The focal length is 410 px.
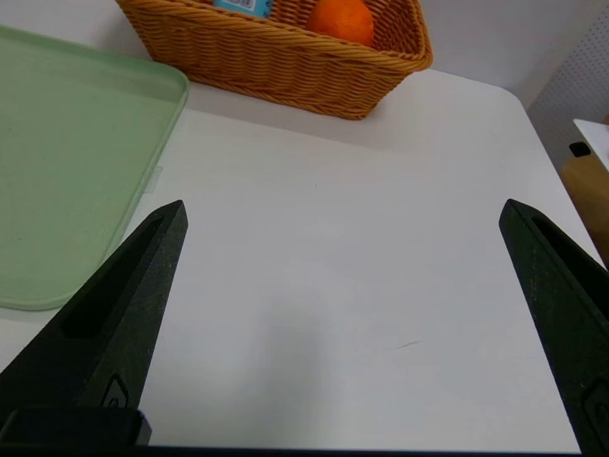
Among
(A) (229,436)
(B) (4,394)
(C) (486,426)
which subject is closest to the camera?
(B) (4,394)

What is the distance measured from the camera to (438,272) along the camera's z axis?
1.060 feet

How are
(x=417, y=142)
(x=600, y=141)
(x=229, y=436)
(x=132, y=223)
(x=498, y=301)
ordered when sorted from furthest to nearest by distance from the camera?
1. (x=600, y=141)
2. (x=417, y=142)
3. (x=498, y=301)
4. (x=132, y=223)
5. (x=229, y=436)

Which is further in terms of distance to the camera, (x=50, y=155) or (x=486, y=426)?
(x=50, y=155)

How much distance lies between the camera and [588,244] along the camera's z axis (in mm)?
389

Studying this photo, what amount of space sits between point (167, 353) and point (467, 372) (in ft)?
0.623

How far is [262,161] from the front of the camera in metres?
0.365

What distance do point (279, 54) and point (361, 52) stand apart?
0.239 feet

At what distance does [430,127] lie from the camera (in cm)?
46.7

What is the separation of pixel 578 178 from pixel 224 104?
2132mm

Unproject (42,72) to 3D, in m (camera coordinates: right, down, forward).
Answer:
(-0.235, -0.140, 0.372)

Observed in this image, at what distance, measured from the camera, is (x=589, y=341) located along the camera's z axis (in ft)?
0.271

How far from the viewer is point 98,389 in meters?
0.075

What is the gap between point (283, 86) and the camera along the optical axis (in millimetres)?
408

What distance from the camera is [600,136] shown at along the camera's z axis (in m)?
1.098

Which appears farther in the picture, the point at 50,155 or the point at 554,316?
the point at 50,155

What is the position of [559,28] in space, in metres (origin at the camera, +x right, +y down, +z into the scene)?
(0.324, -0.254, 0.522)

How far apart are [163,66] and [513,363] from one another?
39.3 cm

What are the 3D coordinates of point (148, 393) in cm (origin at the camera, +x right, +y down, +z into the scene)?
(-8.3, 8.8, 21.8)

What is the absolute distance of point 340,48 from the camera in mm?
347

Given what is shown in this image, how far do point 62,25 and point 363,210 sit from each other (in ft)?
1.232

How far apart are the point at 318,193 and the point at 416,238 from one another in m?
0.090
